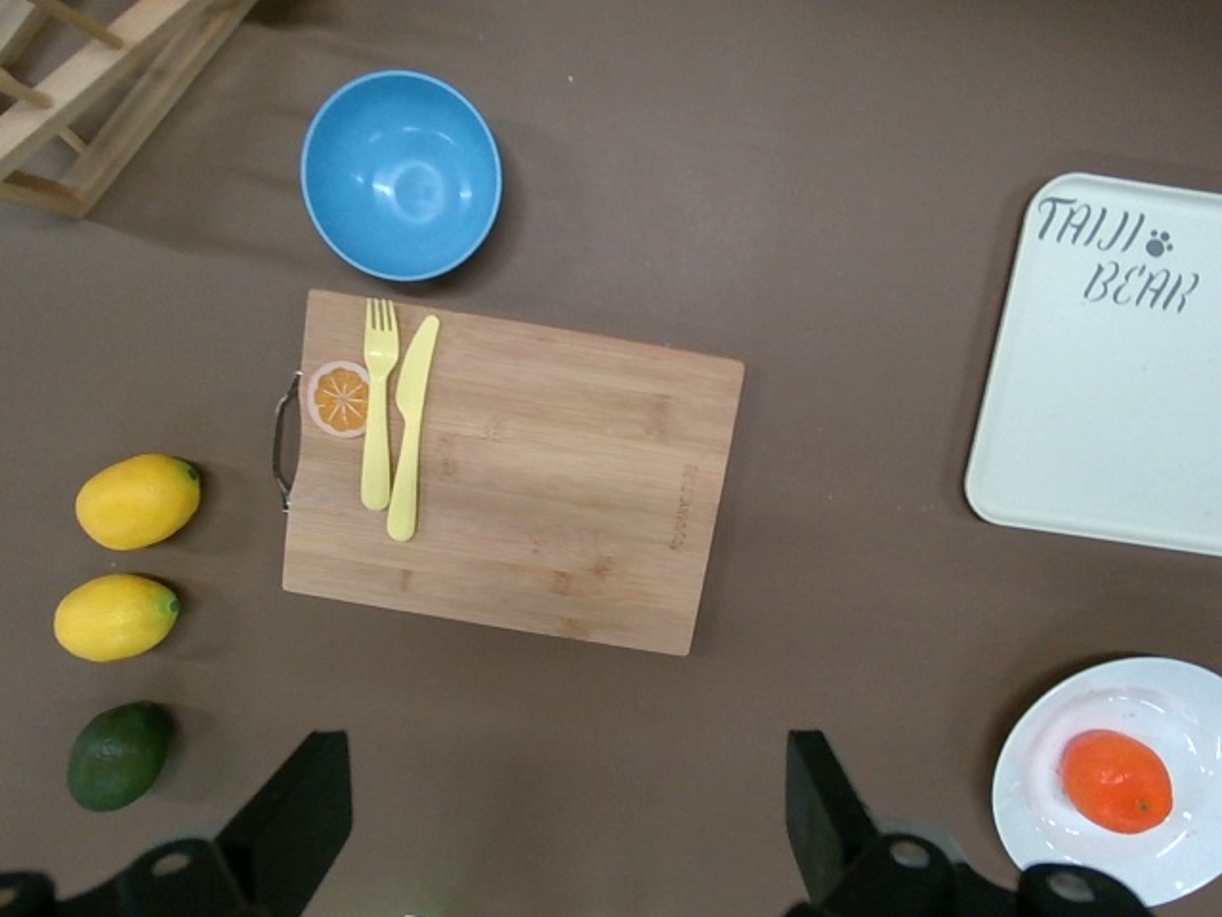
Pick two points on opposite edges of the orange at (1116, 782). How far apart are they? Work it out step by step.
Real span ≈ 7.1 cm
Edge pixels: (1100, 824), (1133, 740)
Apparent span = √((1133 − 1100)² + (824 − 740)²) = 90 px
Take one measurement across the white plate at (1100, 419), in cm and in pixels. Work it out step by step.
Real span ≈ 26.7 cm
Edge pixels: (1090, 535), (1140, 183)
Apparent span = √((1140 − 1090)² + (535 − 183)²) = 356 px
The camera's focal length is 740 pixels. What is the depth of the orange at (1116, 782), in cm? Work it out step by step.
Depth = focal length × real span / apparent span = 740 × 7.1 / 90 = 58.4 cm
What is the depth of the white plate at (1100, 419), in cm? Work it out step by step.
Depth = focal length × real span / apparent span = 740 × 26.7 / 356 = 55.5 cm
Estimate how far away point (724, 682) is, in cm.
61.2
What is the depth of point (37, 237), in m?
0.553
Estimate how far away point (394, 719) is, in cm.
62.0
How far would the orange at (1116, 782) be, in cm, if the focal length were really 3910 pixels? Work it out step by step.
Depth = focal length × real span / apparent span = 3910 × 7.1 / 90 = 308.5 cm
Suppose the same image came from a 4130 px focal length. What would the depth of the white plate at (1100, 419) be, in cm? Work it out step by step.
Depth = focal length × real span / apparent span = 4130 × 26.7 / 356 = 309.8 cm
